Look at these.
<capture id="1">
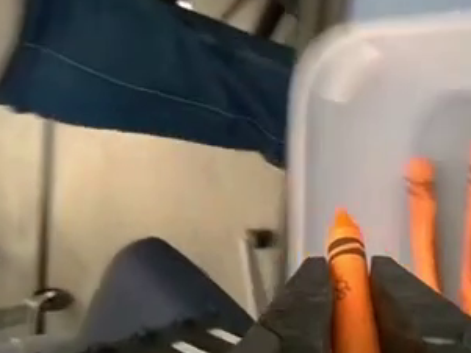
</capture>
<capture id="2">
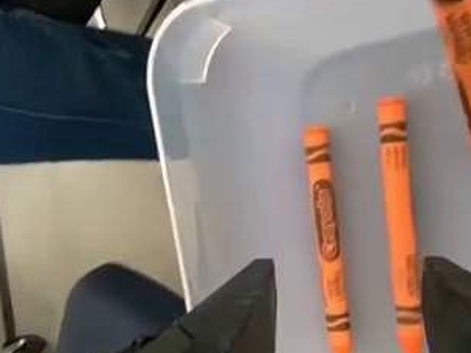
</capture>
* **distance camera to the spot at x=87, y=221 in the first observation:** 5.7 ft
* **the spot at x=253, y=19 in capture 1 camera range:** 4.0 ft
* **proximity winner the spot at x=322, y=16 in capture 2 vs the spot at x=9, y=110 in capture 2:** the spot at x=322, y=16 in capture 2
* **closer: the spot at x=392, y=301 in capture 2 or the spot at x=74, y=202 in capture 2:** the spot at x=392, y=301 in capture 2
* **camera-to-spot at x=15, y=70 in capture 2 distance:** 2.1 ft
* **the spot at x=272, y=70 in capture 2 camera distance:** 0.6 ft
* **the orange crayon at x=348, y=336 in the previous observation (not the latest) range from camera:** 0.3 ft
